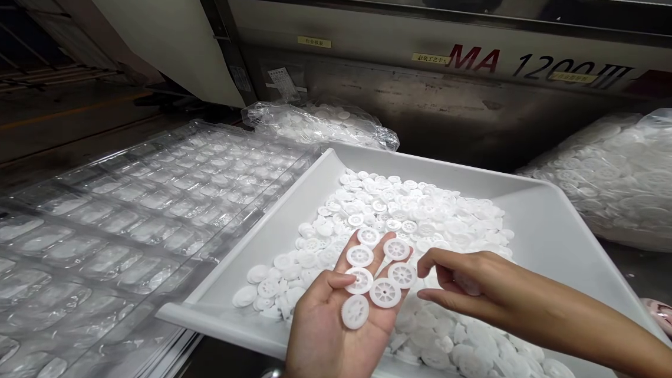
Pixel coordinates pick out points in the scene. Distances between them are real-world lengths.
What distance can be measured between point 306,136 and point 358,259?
34.0 centimetres

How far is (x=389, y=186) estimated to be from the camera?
41.2 cm

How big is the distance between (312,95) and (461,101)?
36.9 centimetres

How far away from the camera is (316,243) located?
12.64 inches

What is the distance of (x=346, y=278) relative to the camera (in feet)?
0.55

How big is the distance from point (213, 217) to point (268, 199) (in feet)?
0.27

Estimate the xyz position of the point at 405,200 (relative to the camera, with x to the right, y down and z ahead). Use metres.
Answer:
(0.139, 0.031, 0.363)

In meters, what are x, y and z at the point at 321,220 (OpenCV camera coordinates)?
(-0.025, 0.075, 0.350)

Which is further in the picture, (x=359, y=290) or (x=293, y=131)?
(x=293, y=131)

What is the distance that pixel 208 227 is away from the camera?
1.025ft

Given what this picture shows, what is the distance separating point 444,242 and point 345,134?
32.6 centimetres

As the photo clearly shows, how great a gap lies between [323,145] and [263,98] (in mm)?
297

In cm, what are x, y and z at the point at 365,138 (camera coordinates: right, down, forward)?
(6.6, -14.8, 40.8)

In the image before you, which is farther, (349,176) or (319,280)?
(349,176)

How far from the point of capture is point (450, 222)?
318 millimetres

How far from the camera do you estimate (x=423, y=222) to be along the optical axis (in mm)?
320

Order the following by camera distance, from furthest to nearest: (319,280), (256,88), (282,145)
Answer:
(256,88) > (282,145) > (319,280)

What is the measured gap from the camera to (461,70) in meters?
0.34

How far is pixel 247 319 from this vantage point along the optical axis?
0.824ft

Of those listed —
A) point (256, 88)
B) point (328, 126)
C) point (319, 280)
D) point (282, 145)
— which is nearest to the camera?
point (319, 280)

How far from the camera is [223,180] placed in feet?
1.22

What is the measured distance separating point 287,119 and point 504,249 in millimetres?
555
